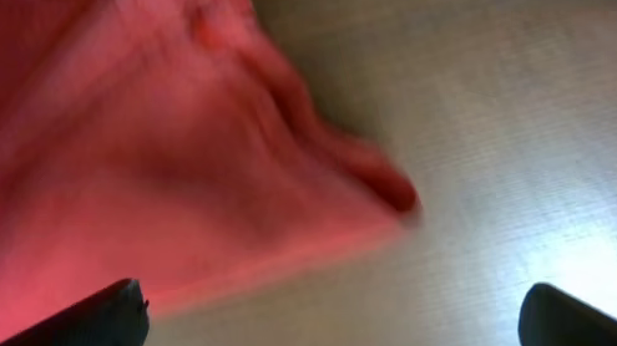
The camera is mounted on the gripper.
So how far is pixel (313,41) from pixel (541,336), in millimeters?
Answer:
108 mm
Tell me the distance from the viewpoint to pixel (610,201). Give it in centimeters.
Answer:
13.9 cm
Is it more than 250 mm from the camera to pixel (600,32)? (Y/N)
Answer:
N
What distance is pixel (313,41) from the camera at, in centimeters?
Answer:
13.8 cm
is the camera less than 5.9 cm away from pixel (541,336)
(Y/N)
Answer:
N
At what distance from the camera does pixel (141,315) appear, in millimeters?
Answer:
98 mm
